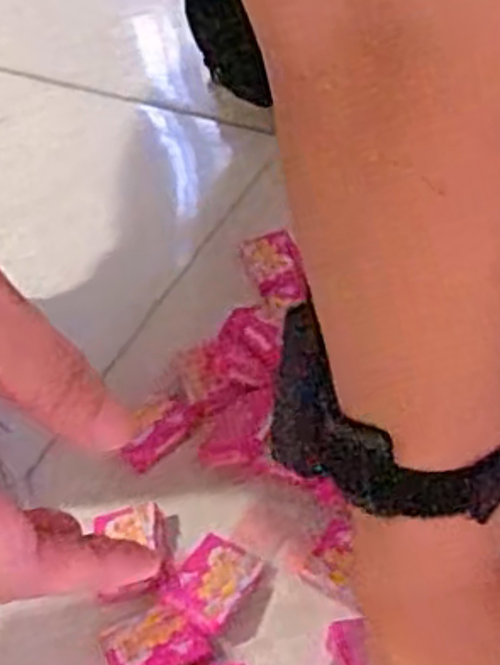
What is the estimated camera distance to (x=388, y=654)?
1.256 ft

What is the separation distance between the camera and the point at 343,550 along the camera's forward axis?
540 millimetres

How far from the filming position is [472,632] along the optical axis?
0.376 meters

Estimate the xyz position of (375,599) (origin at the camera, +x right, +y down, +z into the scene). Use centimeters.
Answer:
(5.0, 10.7, 38.4)

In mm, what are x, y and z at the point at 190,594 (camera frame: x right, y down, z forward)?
(-31, 142, 526)

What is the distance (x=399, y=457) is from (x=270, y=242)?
1.382 ft

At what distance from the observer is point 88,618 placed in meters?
0.553

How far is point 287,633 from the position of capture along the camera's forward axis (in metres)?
0.536

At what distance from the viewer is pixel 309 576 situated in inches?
21.64

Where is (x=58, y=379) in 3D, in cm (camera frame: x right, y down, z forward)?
(-4.8, 1.2, 25.2)

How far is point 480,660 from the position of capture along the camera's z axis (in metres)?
0.375

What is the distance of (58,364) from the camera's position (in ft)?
0.830

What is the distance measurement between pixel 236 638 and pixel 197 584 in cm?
3.9

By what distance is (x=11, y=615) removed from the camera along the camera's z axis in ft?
1.860
